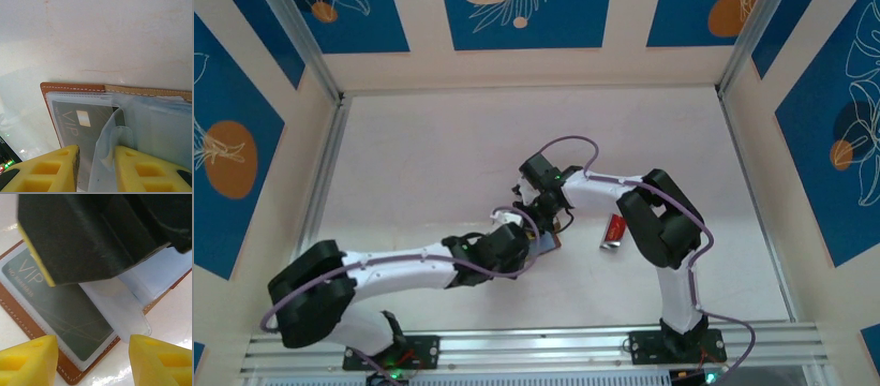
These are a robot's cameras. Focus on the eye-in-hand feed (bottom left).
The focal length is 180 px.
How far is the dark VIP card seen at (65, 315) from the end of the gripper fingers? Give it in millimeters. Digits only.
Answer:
42
